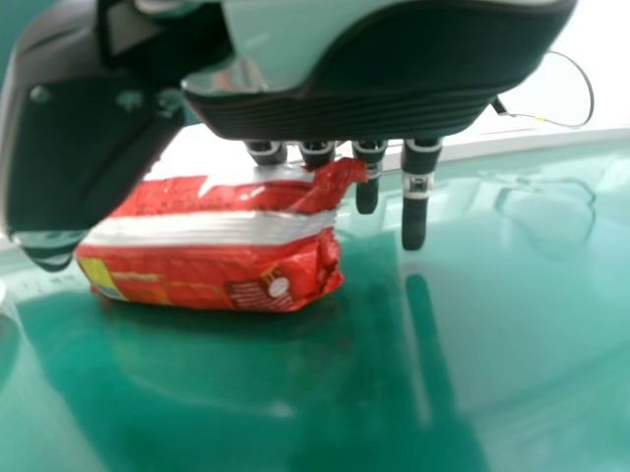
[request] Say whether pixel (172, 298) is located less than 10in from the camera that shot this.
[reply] yes
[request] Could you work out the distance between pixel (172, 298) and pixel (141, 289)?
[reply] 1.7cm
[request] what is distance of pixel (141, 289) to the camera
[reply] 15.1cm
